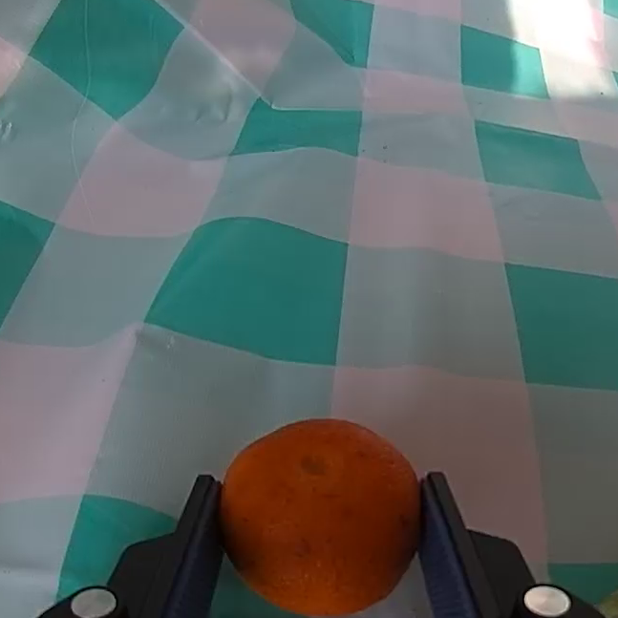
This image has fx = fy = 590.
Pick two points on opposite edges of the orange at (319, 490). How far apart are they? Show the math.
Real span ≈ 3.9 cm
Opposite edges: (316, 418), (326, 617)
Span in pixels = √((326 − 316)² + (617 − 418)²) = 199 px
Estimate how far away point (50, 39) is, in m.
0.180
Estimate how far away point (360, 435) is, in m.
0.116
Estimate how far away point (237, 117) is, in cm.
26.7
